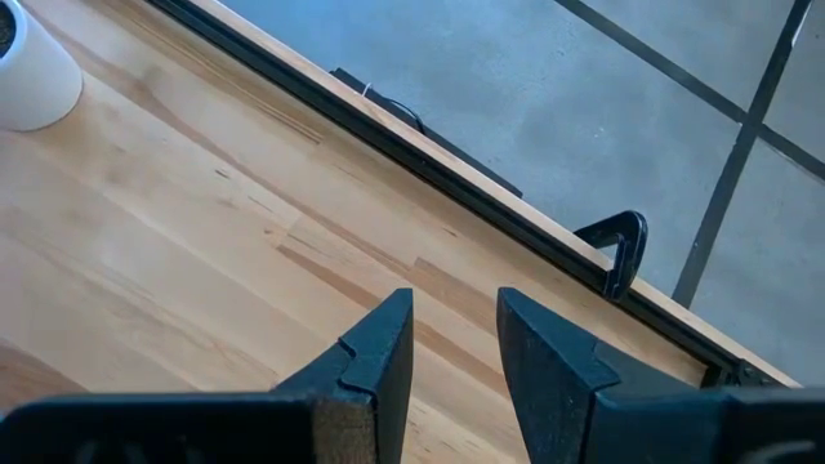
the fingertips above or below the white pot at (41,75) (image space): below
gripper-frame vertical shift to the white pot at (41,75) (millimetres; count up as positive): +57
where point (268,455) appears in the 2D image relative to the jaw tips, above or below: below
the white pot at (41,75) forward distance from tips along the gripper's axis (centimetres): 28.0
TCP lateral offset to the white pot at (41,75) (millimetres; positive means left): +333
